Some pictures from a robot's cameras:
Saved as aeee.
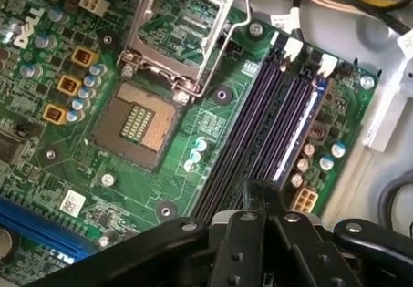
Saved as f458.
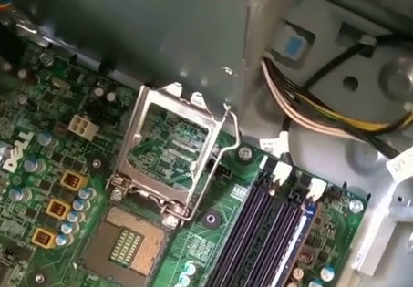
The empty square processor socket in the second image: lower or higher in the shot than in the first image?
lower
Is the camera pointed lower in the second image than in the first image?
no
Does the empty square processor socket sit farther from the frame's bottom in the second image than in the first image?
no
